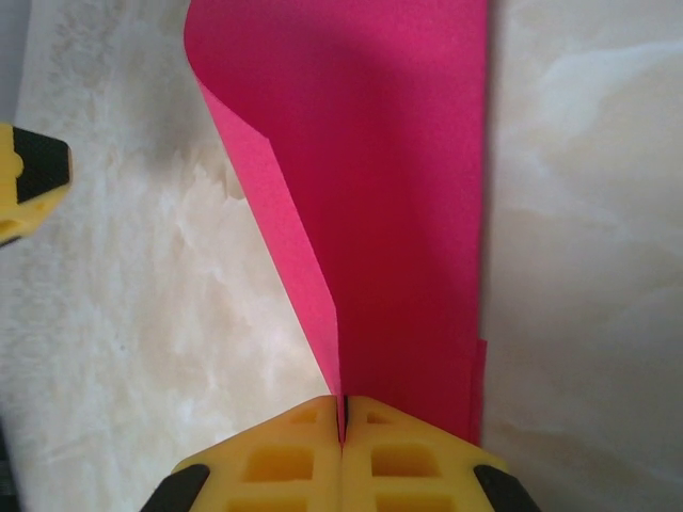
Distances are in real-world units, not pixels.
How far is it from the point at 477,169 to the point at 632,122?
0.085ft

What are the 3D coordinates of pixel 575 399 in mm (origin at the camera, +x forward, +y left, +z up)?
(69, -39, -23)

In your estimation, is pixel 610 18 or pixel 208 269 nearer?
pixel 610 18

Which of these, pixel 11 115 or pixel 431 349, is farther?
pixel 11 115

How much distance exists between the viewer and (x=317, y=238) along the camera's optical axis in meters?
0.102

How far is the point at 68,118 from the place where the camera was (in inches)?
12.35

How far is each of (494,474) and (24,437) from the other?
0.407 meters

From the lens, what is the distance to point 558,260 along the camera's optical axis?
0.072 m

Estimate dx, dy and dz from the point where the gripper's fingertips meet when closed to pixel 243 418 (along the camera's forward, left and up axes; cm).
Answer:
(3.9, 3.2, -1.5)

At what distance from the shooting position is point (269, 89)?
10.8 cm

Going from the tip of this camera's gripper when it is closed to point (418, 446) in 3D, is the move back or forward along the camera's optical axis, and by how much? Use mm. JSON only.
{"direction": "back", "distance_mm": 24}

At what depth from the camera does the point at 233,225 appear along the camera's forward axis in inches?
5.68

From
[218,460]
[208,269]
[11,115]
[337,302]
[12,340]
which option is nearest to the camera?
[218,460]

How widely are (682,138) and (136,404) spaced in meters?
0.211

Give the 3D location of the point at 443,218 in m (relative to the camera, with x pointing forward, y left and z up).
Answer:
(0.085, -0.021, 0.009)

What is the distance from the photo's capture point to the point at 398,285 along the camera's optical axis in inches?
3.52

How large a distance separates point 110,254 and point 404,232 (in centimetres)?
19.6

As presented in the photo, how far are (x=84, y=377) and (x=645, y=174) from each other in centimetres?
27.8

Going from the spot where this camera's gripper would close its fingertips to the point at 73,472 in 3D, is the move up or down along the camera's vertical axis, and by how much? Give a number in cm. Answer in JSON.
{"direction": "down", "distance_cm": 8.9}

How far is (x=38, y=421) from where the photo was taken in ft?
1.010

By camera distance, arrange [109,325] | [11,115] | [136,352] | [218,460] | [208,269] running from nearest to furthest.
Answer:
[218,460] < [208,269] < [136,352] < [109,325] < [11,115]

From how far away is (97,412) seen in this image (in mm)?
224

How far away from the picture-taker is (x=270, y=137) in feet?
0.346

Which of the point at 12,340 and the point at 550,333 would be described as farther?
the point at 12,340

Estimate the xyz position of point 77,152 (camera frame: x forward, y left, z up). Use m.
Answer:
(0.290, 0.185, 0.076)

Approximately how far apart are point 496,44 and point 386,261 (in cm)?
4.9

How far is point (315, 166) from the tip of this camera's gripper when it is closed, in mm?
59
